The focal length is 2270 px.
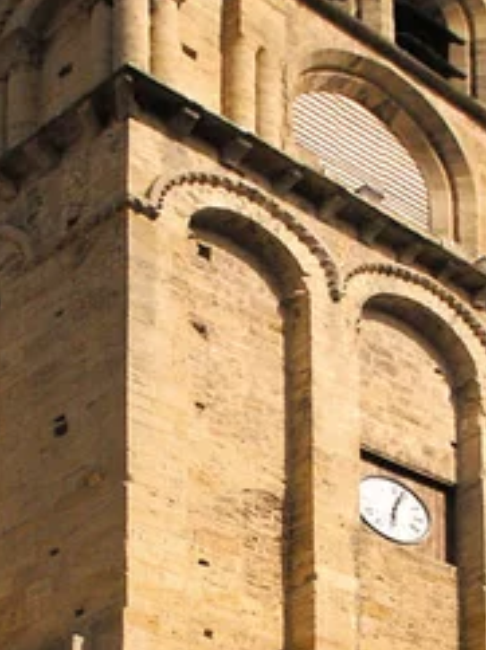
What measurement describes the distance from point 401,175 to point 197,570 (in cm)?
669

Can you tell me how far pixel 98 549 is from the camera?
18.8 metres

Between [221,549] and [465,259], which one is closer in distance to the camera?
[221,549]

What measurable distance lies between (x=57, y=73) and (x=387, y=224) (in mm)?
3582

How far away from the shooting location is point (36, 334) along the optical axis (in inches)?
809

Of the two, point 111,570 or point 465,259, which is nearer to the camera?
point 111,570

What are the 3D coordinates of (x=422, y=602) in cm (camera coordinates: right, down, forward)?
(168, 259, 2152)

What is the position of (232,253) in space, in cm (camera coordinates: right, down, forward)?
(-10, -66, 2123)

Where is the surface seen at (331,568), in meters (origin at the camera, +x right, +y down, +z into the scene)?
(0.78, 2.14, 20.31)

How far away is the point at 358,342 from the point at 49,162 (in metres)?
3.44

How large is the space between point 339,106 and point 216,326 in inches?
176

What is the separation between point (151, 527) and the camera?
1891 centimetres

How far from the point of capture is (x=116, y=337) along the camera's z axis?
1956cm

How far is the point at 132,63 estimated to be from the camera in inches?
828

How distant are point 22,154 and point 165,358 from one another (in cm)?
281

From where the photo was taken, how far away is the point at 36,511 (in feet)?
64.6

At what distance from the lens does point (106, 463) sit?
1910 centimetres

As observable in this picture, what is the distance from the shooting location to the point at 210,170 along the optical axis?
2111cm

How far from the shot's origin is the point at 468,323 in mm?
23281

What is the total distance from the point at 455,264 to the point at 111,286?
468 centimetres
